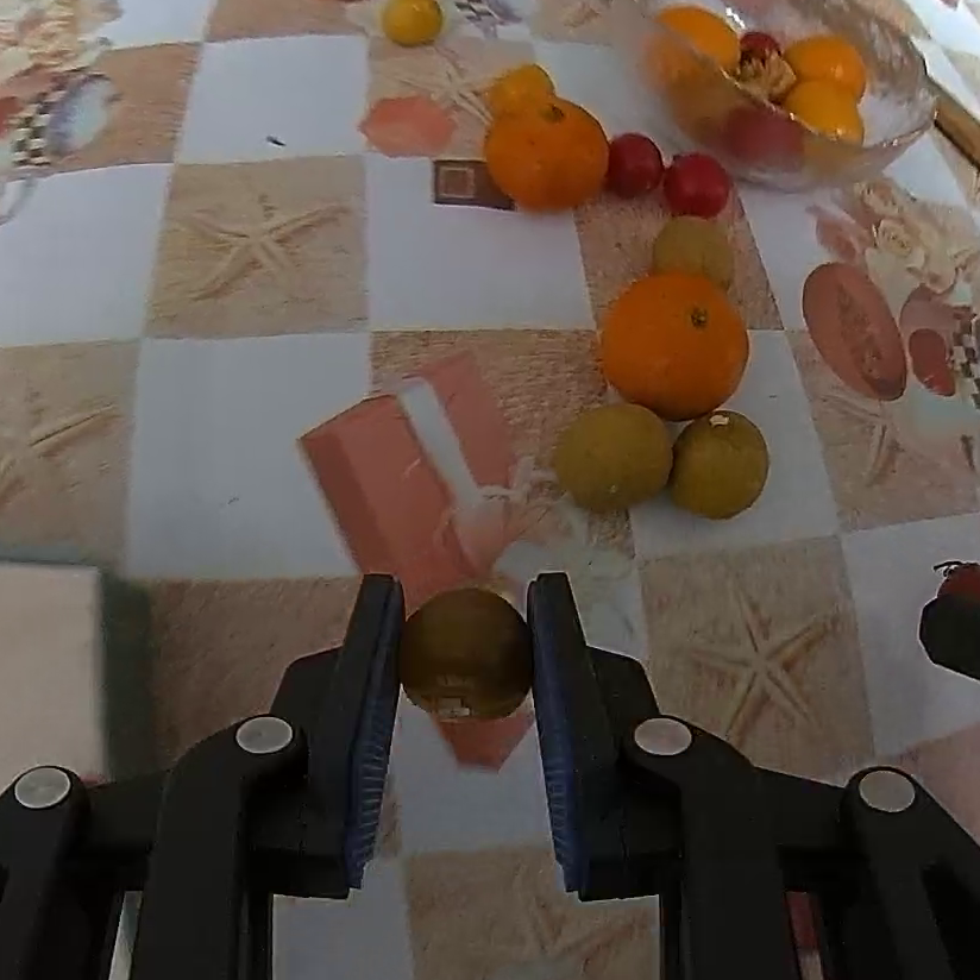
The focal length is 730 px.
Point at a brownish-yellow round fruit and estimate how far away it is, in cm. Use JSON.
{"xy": [462, 644], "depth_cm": 11.0}
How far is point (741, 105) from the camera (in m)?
0.194
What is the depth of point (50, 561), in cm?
16.0
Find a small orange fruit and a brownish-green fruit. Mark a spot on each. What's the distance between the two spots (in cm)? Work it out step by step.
Small orange fruit: at (673, 343), depth ≈ 17.4 cm
Brownish-green fruit: at (720, 466), depth ≈ 17.0 cm
Offset in the image plane ≈ 3.2 cm
Depth offset = 17.4 - 17.0 = 0.4 cm
Distance = sqrt(offset in the image plane^2 + depth offset^2) = sqrt(3.2^2 + 0.4^2) = 3.2 cm
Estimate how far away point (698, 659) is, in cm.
17.0
